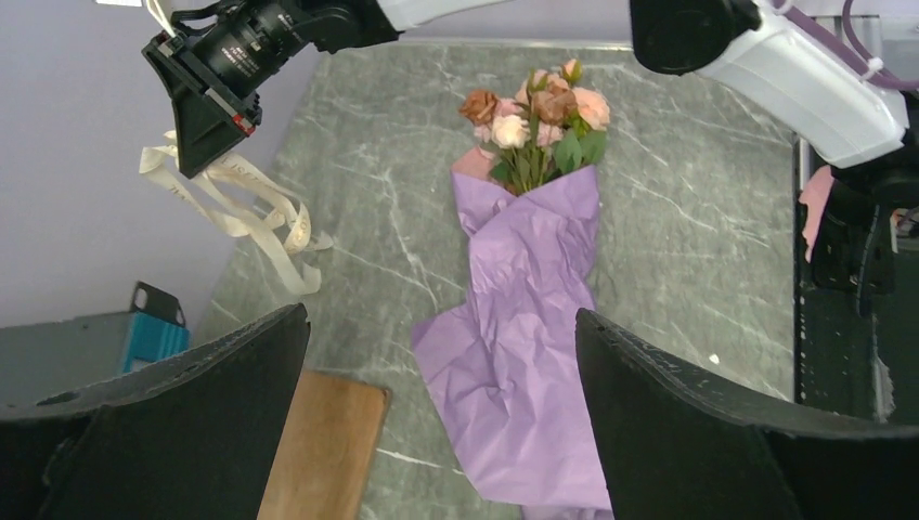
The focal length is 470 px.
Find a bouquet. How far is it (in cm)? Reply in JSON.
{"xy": [541, 130], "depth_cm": 57.2}
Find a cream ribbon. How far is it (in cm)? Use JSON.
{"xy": [231, 170], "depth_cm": 47.8}
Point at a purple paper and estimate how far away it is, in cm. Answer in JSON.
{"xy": [492, 347], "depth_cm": 46.1}
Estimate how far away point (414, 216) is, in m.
0.633
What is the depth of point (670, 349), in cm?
49.9
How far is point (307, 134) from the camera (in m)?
0.733
